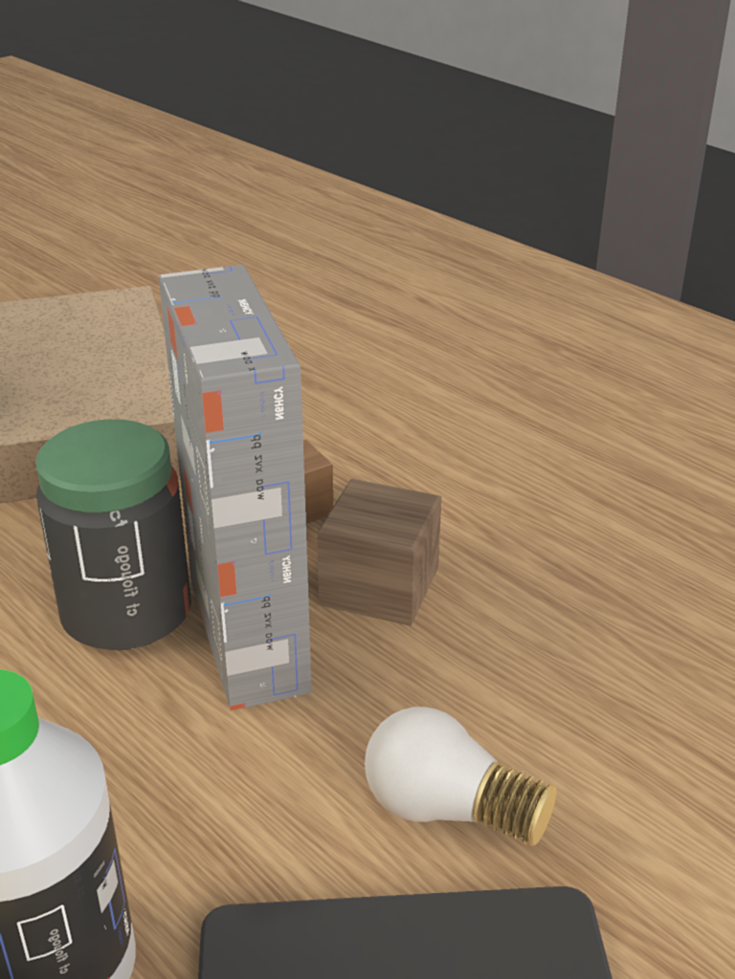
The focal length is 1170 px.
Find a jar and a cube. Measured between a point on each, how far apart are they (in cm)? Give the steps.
Jar: pixel (114, 533), depth ≈ 52.8 cm
Cube: pixel (379, 551), depth ≈ 56.8 cm
Gap in the image plane ≈ 12.0 cm
Depth gap = 56.8 - 52.8 = 4.0 cm
Straight-line distance = √(gap in the image plane² + depth gap²) = √(12.0² + 4.0²) = 12.6 cm
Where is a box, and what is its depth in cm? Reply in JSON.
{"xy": [240, 480], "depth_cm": 47.1}
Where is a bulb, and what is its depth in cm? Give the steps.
Location: (451, 776)
Edges: (370, 739), (546, 826)
Span in the image = √((546 - 370)² + (826 - 739)²) = 196 px
Actual span ≈ 7.7 cm
Depth = focal length × actual span / span in the image = 1170 × 7.7 / 196 = 46.0 cm
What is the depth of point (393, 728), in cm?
47.3
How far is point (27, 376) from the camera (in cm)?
71.9
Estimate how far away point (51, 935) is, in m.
0.380
